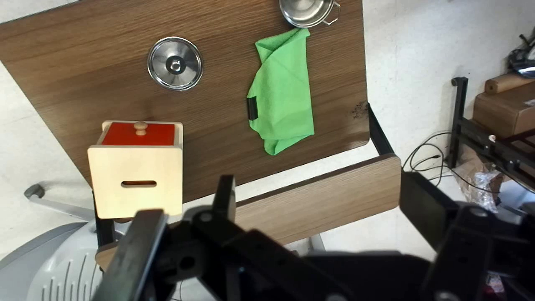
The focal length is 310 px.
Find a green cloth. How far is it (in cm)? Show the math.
Location: (286, 92)
Edge pixels: (276, 35), (281, 151)
Span in the image = sqrt((281 - 276)^2 + (151 - 35)^2) = 116 px
Physical span ≈ 23.3 cm
Distance from the camera = focal length * physical span / span in the image = 310 * 23.3 / 116 = 62.3 cm
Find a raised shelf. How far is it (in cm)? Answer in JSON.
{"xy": [317, 200], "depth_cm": 61.1}
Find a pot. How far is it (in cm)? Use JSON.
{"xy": [307, 18], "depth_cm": 55.9}
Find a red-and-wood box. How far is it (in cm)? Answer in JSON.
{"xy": [136, 175], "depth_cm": 53.3}
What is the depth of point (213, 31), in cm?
54.6
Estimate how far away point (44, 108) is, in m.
0.56
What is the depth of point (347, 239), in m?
1.96
